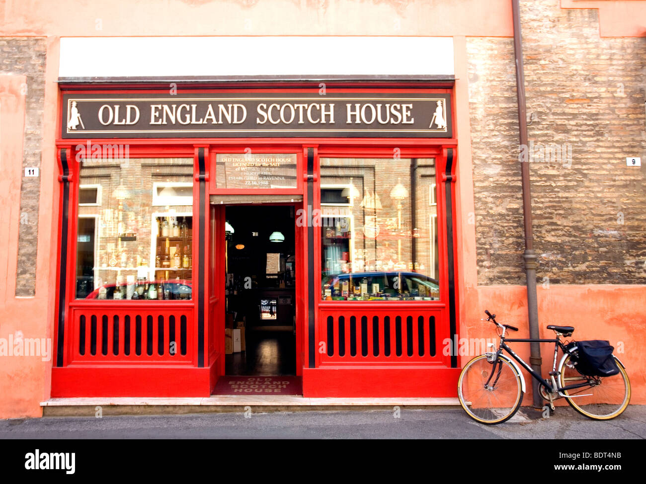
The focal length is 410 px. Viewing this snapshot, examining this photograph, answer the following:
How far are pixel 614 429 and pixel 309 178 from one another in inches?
195

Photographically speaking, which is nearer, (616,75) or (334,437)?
(334,437)

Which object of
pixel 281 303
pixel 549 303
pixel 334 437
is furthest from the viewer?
pixel 281 303

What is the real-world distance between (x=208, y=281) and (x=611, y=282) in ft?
18.6

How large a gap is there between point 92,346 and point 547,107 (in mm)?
7308

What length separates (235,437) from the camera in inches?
184

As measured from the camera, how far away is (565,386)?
5.23m

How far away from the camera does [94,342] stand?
5.75m

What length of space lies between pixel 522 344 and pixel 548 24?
4609mm

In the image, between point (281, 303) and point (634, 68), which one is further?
point (281, 303)

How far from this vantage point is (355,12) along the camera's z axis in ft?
19.5

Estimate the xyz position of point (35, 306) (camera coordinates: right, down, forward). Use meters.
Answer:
(-3.88, 0.87, 5.50)

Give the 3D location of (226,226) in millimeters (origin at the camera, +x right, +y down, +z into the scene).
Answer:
(-2466, -401, 10453)

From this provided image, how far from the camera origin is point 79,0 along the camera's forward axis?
588cm

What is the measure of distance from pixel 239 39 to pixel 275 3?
2.41 ft

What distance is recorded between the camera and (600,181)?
577 centimetres

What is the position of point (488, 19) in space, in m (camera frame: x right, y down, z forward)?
(2.40, -3.24, 5.93)

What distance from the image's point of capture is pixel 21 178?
5637 mm

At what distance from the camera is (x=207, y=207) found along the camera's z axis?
5.83 meters

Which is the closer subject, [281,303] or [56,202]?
[56,202]

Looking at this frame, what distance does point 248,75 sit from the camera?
584cm

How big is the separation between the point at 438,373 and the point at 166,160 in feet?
16.2

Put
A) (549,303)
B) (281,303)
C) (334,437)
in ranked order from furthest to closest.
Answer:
(281,303) → (549,303) → (334,437)
